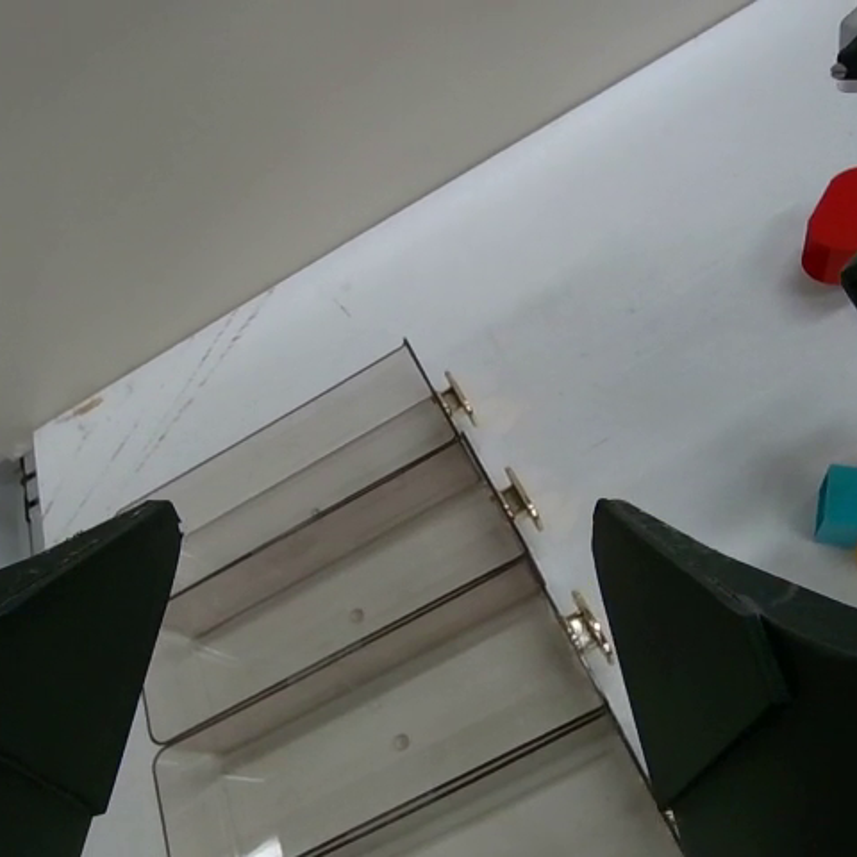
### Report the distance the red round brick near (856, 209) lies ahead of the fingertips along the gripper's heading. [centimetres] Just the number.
26.3

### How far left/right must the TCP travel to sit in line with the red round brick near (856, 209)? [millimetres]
right: 260

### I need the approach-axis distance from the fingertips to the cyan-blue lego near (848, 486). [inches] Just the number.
4.4

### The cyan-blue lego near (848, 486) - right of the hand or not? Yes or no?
Yes.

